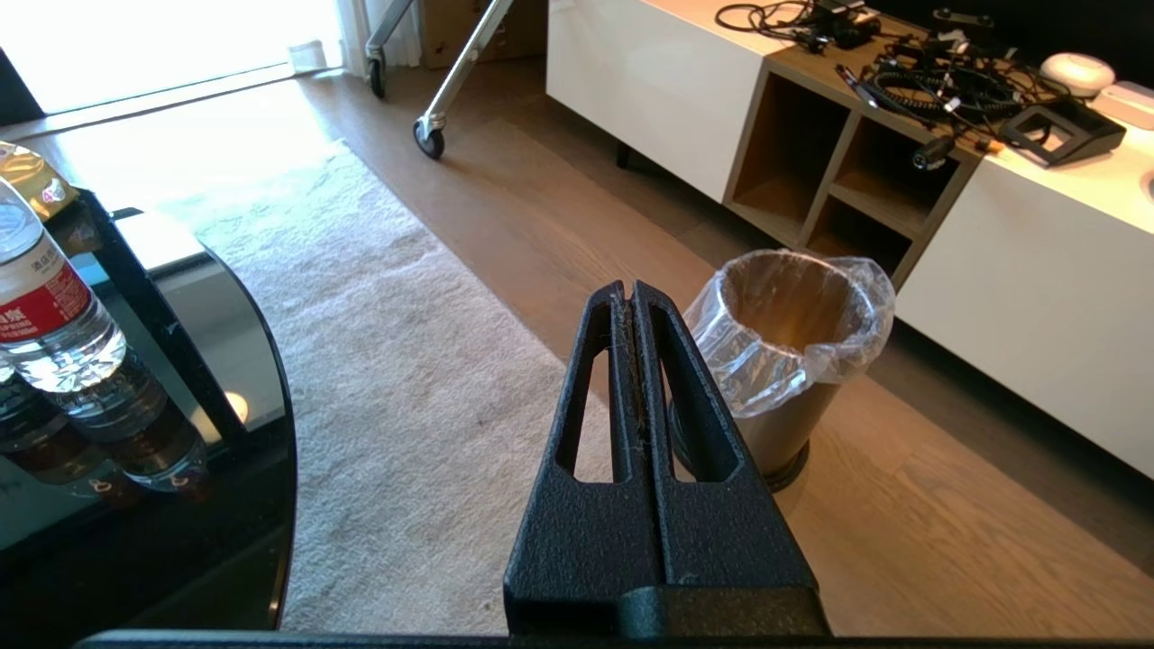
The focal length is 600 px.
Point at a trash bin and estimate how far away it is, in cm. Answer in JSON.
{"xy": [791, 312], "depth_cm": 85.1}
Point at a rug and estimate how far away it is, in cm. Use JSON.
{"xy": [422, 372], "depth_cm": 101.7}
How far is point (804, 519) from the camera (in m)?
0.876
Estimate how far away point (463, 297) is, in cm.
115.0
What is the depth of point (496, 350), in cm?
106.2
